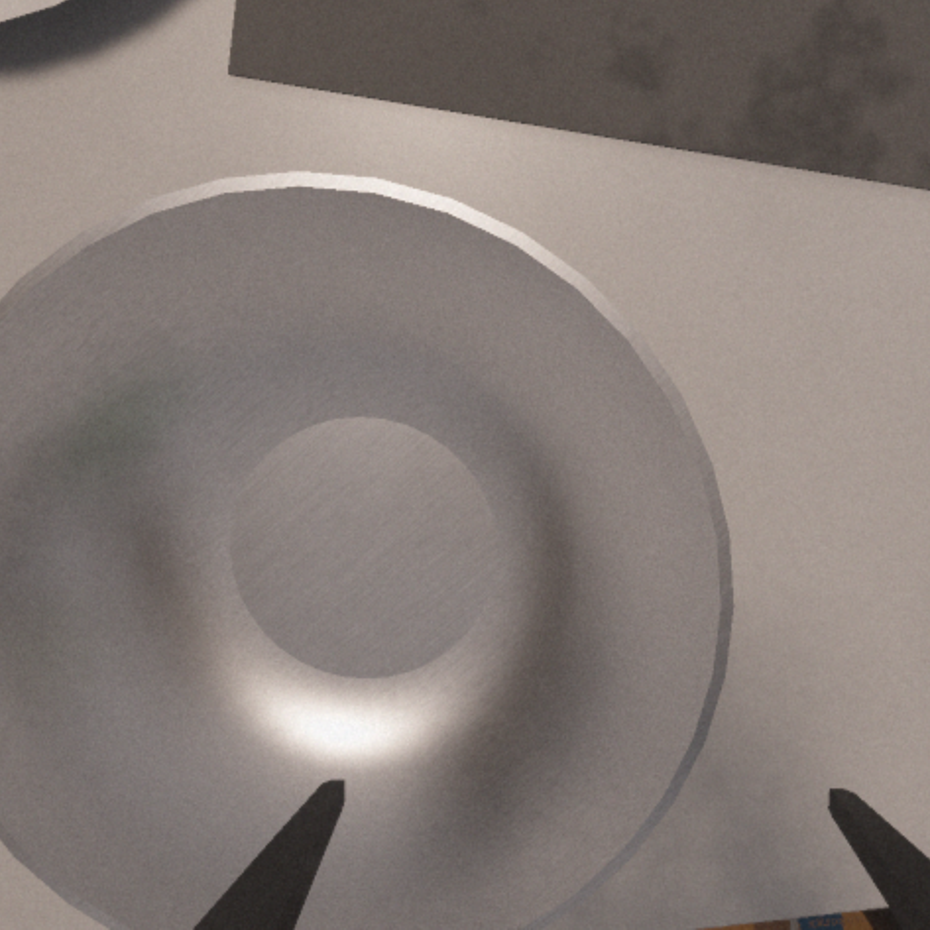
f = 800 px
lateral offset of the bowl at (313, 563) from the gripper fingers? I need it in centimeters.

left by 7.3

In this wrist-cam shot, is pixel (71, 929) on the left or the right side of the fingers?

left

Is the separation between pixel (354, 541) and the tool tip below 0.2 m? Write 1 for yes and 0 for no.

1

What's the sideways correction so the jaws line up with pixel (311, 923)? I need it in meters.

left by 0.065

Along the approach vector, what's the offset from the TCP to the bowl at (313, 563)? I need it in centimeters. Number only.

11.2

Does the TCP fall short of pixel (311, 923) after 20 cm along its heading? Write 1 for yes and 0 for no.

0

